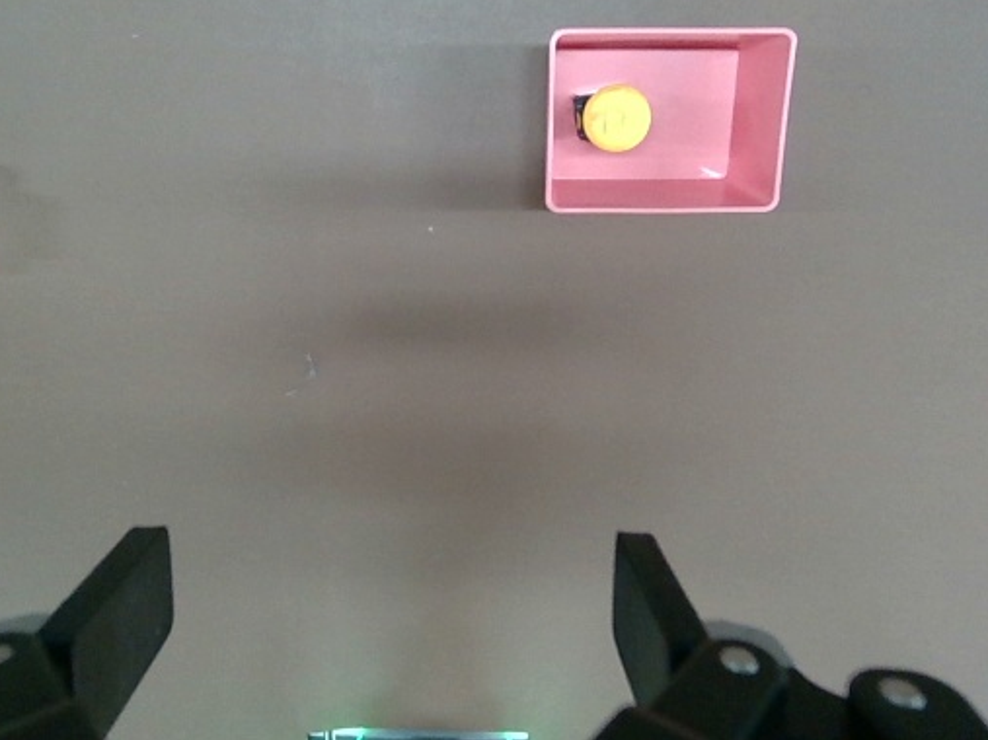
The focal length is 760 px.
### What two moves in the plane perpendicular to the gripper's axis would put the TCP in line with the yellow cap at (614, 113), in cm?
Go 10.9 cm right and 12.2 cm up.

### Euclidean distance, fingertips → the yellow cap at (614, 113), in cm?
Estimated at 32.9 cm.

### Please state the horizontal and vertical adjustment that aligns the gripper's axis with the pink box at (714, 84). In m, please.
Move 0.195 m right and 0.150 m up.

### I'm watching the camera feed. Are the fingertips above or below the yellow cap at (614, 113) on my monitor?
The fingertips appear below the yellow cap at (614, 113) in the picture.

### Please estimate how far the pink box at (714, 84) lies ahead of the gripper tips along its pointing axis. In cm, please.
36.6 cm or so.

